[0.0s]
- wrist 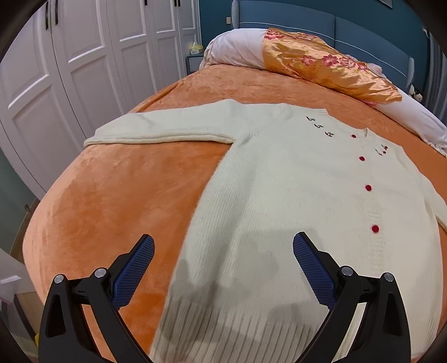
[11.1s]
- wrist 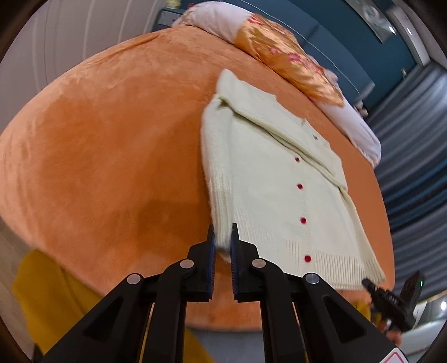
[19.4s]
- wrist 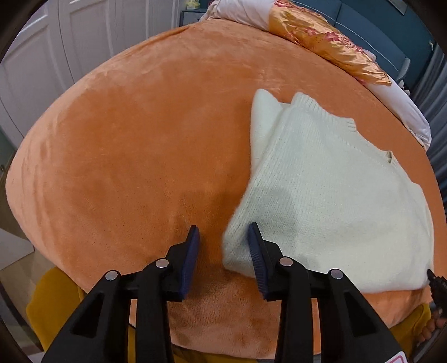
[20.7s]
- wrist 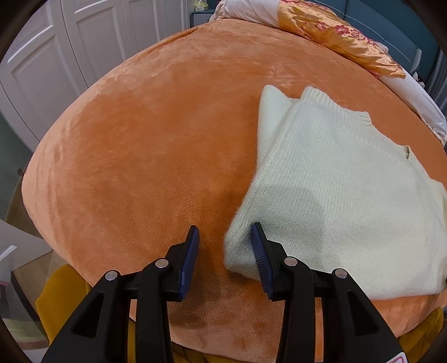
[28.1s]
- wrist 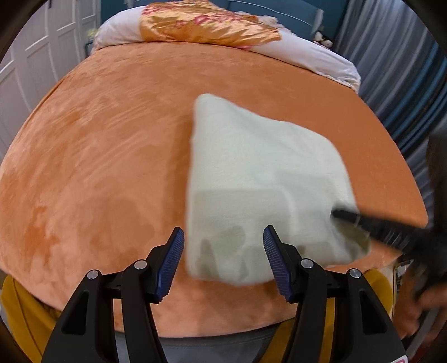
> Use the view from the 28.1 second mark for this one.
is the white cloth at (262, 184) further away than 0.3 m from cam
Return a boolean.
False
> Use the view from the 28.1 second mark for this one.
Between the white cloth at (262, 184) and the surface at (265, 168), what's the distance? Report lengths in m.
0.023
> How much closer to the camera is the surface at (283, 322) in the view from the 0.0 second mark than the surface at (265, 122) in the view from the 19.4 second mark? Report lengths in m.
0.048
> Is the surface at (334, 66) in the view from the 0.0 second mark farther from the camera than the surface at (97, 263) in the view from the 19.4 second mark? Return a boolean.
True
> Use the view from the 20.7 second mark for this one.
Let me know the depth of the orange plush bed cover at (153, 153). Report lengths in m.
0.155
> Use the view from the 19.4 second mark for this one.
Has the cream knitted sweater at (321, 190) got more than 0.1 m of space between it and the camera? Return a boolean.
True
